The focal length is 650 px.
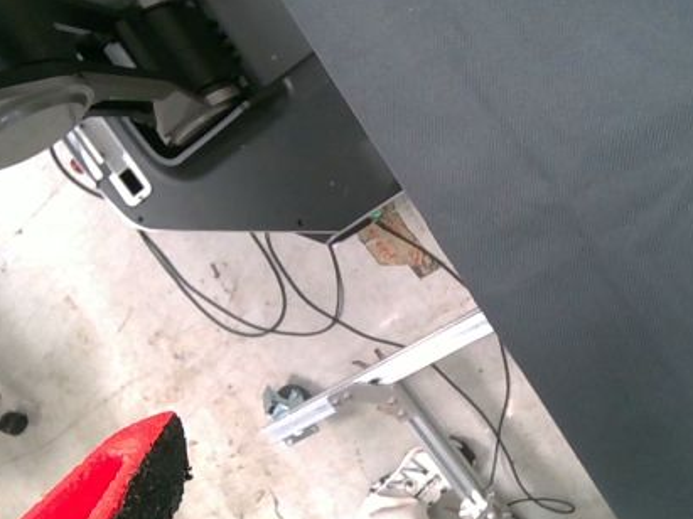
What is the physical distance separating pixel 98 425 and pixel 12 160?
1508 millimetres

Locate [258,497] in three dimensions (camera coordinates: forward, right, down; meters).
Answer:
(1.746, -0.233, 0.640)

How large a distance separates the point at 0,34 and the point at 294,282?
989 mm

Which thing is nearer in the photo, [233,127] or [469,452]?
[233,127]

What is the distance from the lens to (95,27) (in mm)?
768

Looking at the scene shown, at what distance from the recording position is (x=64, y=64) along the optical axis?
0.530 m

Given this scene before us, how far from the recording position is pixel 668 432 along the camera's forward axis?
24.2cm

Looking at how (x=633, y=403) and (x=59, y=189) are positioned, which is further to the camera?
(x=59, y=189)

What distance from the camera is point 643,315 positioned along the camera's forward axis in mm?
231

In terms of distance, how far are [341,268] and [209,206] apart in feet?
1.463

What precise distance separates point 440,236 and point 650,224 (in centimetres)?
7.5

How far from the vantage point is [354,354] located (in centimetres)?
145.2

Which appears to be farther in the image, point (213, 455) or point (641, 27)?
point (213, 455)

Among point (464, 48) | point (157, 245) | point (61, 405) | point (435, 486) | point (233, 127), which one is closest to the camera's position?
point (464, 48)

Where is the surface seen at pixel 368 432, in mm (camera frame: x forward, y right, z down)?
(1512, 52, 404)

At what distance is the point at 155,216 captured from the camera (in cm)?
104.2

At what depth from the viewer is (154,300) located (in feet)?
5.367

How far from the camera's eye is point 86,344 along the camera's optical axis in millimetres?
1792

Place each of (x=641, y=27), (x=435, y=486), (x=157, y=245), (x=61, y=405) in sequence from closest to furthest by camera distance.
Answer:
1. (x=641, y=27)
2. (x=435, y=486)
3. (x=157, y=245)
4. (x=61, y=405)

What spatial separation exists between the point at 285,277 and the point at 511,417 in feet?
1.883

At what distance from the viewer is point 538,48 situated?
0.214 meters

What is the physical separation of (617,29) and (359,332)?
1249mm

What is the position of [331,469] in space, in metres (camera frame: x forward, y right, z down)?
(1.602, -0.036, 0.519)
